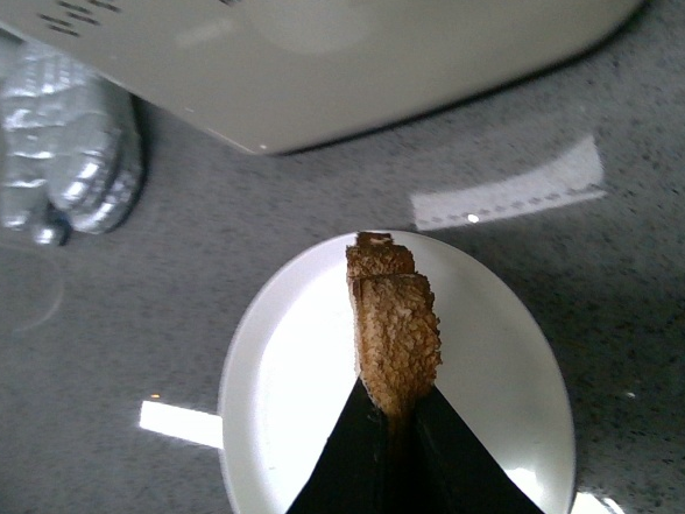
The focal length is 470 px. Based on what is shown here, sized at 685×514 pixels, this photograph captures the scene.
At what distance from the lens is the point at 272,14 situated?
0.170 metres

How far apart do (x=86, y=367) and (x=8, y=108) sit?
295 mm

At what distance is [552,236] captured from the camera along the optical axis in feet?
0.678

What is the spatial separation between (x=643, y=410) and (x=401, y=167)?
0.523 feet

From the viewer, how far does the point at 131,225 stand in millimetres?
390

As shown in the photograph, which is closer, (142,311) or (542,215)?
(542,215)

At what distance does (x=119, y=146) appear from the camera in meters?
0.366

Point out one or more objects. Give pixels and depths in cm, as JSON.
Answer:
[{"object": "bread", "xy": [392, 328], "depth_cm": 8.4}, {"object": "plate", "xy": [292, 380], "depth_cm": 26.1}]

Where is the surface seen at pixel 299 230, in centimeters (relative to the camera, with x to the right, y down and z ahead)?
(-2.6, -1.6, 28.8)

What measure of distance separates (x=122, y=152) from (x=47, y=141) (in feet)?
0.387

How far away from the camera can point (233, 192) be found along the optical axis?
12.94 inches

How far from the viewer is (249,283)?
30.1 centimetres

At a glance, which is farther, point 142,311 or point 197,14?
point 142,311

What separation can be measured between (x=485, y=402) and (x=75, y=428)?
1.114ft

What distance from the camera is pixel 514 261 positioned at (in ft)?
0.699

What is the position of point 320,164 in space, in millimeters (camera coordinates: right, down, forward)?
(-13, -57, 290)

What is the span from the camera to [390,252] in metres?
0.100

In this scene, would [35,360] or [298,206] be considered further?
[35,360]
